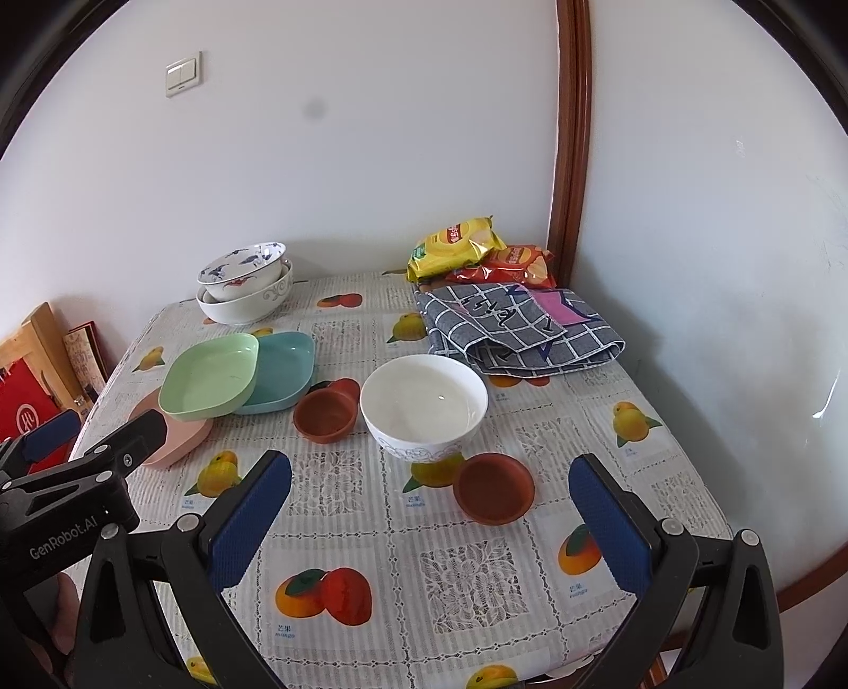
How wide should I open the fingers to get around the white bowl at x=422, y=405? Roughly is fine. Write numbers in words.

twelve centimetres

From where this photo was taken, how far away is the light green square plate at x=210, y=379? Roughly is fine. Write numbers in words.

thirty-six centimetres

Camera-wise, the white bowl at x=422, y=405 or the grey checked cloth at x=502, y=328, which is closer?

the white bowl

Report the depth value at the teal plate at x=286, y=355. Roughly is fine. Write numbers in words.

forty-four centimetres

